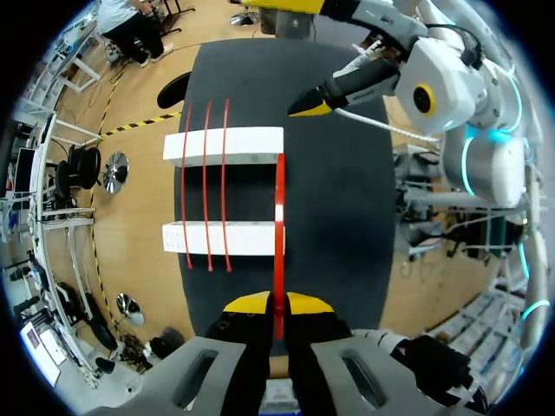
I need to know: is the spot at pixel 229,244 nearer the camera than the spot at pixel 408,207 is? Yes.
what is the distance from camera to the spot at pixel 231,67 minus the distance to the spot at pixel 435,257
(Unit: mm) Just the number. -1040
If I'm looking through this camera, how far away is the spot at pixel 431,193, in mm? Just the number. 1003
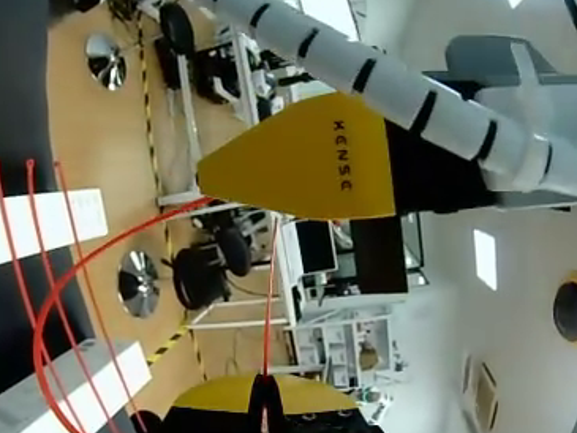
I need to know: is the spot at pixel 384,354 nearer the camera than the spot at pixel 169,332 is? No.
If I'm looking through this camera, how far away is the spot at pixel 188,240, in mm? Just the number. 2324
